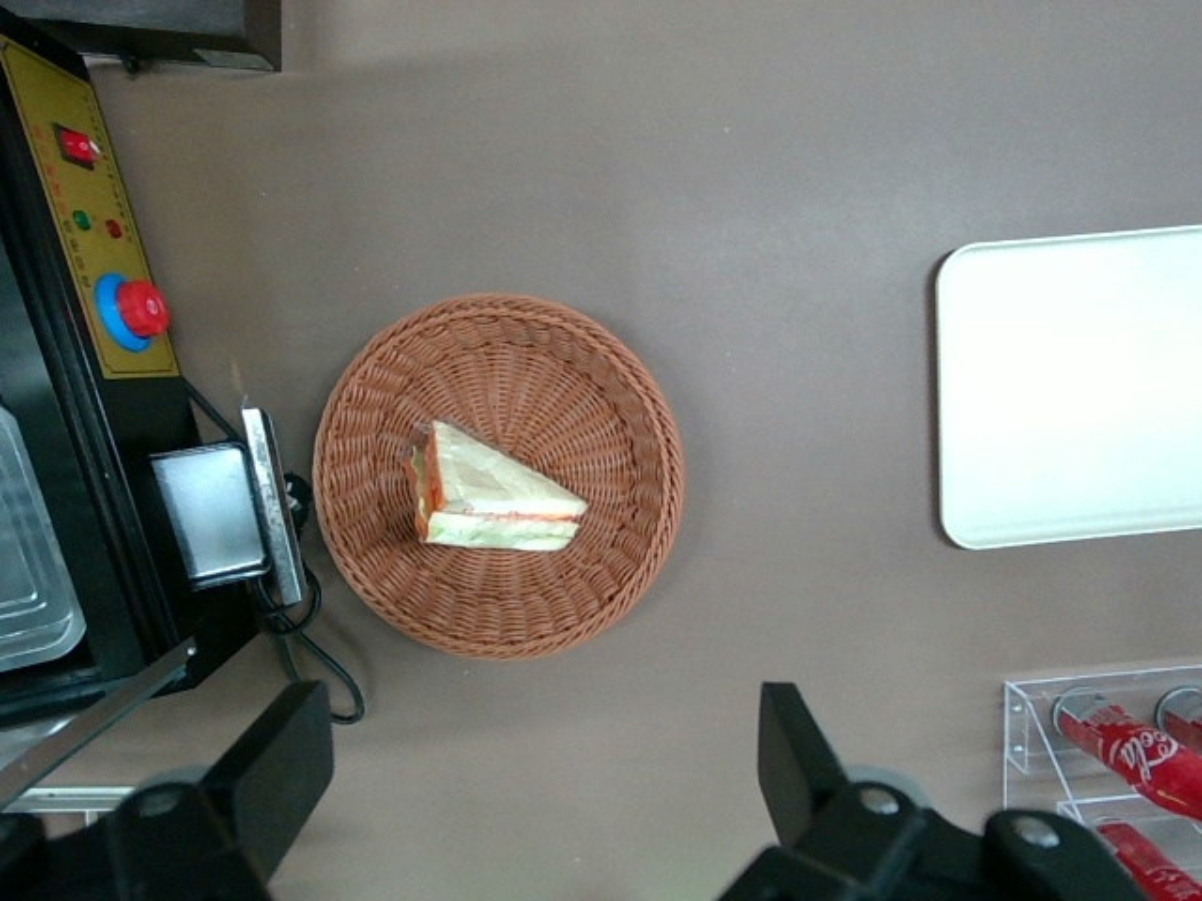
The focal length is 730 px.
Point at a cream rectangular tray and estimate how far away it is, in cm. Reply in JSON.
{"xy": [1078, 387], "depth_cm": 63.2}
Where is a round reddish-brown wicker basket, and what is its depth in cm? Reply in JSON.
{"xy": [620, 376], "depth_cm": 57.1}
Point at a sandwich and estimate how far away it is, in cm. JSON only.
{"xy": [494, 500], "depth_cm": 52.2}
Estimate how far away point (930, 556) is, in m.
0.653
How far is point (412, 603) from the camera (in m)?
0.601
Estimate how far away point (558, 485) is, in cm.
59.9
